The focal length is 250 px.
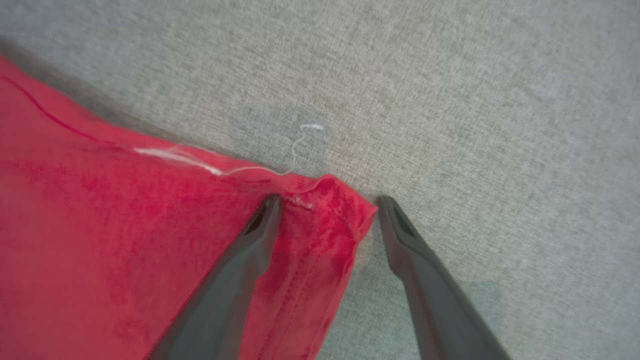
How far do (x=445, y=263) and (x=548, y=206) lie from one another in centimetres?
5.2

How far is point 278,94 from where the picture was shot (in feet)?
0.292

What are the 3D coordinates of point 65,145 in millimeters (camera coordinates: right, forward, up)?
(-89, 83, 12)

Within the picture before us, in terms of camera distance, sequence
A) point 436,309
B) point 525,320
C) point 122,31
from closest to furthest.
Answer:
point 436,309 → point 122,31 → point 525,320

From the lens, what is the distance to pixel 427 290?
0.213 ft

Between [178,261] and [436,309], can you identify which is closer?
[436,309]

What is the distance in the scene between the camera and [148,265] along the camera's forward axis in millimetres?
92

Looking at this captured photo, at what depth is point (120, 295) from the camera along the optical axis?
0.092 meters

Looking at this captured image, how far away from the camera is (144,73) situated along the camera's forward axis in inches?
3.34

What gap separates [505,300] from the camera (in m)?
0.106

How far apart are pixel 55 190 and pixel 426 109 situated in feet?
0.464

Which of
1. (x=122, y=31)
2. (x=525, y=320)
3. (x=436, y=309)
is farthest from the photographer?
(x=525, y=320)

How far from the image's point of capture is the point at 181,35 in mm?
85

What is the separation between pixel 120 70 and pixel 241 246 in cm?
7.5

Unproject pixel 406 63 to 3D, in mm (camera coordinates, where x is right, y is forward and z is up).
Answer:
(33, 92, 44)

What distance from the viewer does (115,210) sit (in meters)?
0.089

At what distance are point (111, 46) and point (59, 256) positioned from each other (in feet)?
0.263

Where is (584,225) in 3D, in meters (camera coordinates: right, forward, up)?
(0.121, 0.106, -0.021)

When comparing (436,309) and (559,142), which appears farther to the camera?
(559,142)

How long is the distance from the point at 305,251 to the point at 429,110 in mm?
73

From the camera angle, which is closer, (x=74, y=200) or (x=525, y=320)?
(x=74, y=200)

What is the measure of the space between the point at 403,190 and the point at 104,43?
0.121 m

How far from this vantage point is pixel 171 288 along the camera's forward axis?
0.308ft
